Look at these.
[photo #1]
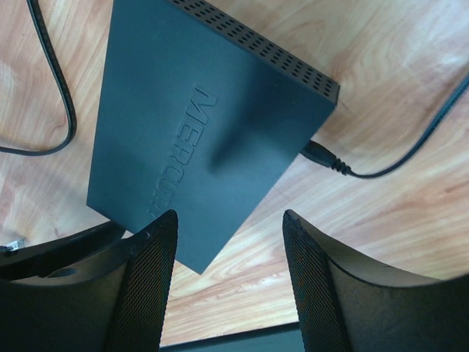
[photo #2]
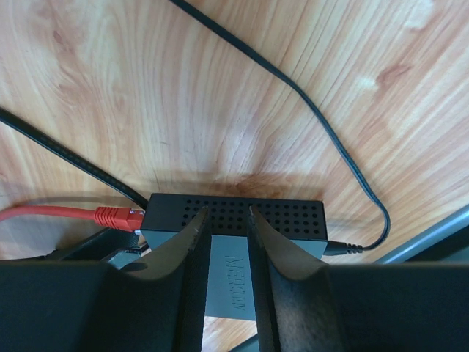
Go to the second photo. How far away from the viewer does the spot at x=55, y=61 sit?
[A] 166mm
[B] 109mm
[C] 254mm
B
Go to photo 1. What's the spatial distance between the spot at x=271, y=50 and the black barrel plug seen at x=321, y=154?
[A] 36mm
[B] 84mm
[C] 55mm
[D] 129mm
C
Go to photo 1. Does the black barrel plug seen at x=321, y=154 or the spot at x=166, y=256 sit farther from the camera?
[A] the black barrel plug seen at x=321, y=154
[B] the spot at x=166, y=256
A
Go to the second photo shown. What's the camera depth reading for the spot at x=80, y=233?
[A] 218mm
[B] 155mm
A
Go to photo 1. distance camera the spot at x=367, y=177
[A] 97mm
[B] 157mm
B
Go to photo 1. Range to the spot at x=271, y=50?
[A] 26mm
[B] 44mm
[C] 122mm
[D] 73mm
C
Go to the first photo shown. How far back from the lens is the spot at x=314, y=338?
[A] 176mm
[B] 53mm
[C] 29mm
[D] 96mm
D
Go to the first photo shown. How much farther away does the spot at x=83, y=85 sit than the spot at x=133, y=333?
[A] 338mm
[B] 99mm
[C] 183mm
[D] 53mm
B
